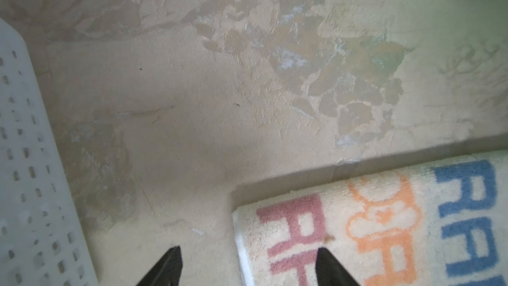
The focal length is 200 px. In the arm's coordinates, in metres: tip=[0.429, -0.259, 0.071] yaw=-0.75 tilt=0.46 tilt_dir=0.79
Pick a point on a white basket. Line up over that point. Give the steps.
White basket: at (33, 264)
Spot straight below the gripper: (246, 196)
Offset right in the image ≈ -0.102 m
Offset up in the image ≈ -0.012 m
Image right, in the arm's axes = (cos(yaw), sin(yaw)) = (cos(-0.75), sin(-0.75)) = (0.732, -0.682)
Image up, in the arm's axes = (-sin(yaw), cos(yaw)) = (0.682, 0.732)
Move = offset right × image right + offset up × image up = -0.102 × (0.732, -0.682) + (-0.012) × (0.682, 0.732) = (-0.083, 0.061) m
New position = tip + move = (0.429, -0.259) + (-0.083, 0.061) = (0.346, -0.198) m
Length of the move = √((-0.083)² + 0.061²) = 0.103 m
Lined up to begin with (within 0.02 m)? 0.103 ≥ 0.02, so no
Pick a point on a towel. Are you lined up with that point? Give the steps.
Towel: at (433, 231)
Spot straight below the gripper: (246, 196)
Offset right in the image ≈ 0.142 m
Offset up in the image ≈ -0.026 m
Image right, in the arm's axes = (cos(yaw), sin(yaw)) = (cos(-0.75), sin(-0.75)) = (0.732, -0.682)
Image up, in the arm's axes = (-sin(yaw), cos(yaw)) = (0.682, 0.732)
Move = offset right × image right + offset up × image up = 0.142 × (0.732, -0.682) + (-0.026) × (0.682, 0.732) = (0.086, -0.116) m
New position = tip + move = (0.429, -0.259) + (0.086, -0.116) = (0.515, -0.375) m
Length of the move = √(0.086² + (-0.116)²) = 0.144 m
Lined up (within 0.02 m)? 0.144 ≥ 0.02, so no
